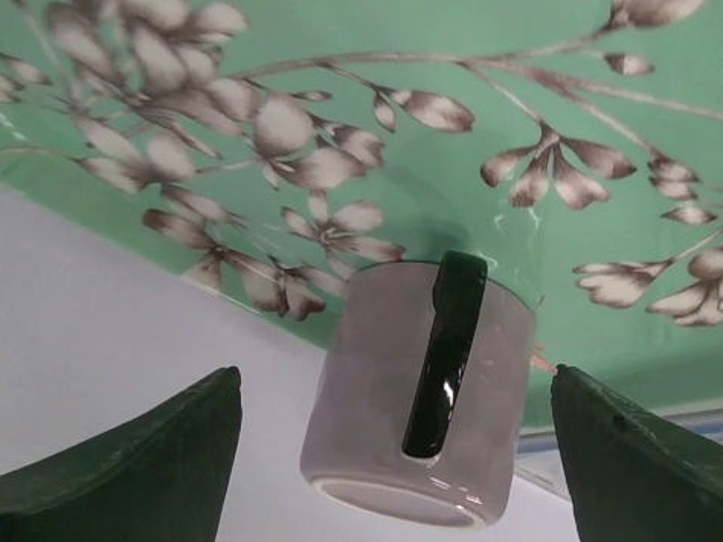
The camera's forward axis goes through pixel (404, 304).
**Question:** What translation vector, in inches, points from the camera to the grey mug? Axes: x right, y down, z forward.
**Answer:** (-0.6, 1.1, 8.8)

